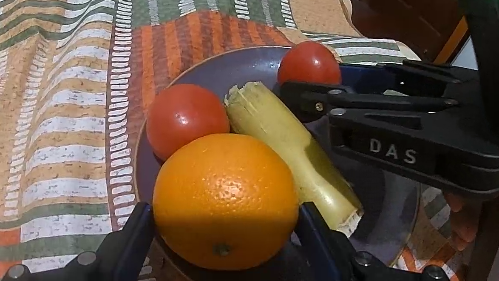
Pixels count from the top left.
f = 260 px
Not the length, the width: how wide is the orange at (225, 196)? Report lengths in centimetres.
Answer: Maybe 6.2cm.
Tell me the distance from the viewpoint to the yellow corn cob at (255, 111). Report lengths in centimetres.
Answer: Somewhere near 15.1cm.
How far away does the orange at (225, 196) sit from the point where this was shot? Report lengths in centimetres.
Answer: The camera is 9.6cm from the orange at (225, 196).
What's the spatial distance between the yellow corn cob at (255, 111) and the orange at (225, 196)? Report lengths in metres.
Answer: It comes to 0.069m.
